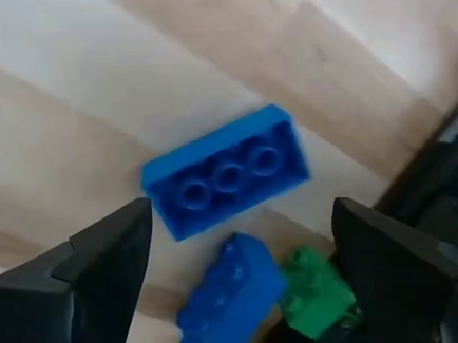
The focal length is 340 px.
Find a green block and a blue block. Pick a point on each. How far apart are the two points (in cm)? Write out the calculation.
Green block: pixel (318, 299), depth ≈ 16.1 cm
Blue block: pixel (241, 165), depth ≈ 14.4 cm
Gap across the image ≈ 7.5 cm
Depth gap = 16.1 − 14.4 = 1.7 cm
Straight-line distance = √(gap across the image² + depth gap²) = √(7.5² + 1.7²) = 7.7 cm
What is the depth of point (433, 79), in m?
0.161
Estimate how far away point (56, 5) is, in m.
0.120
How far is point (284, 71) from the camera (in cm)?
14.6
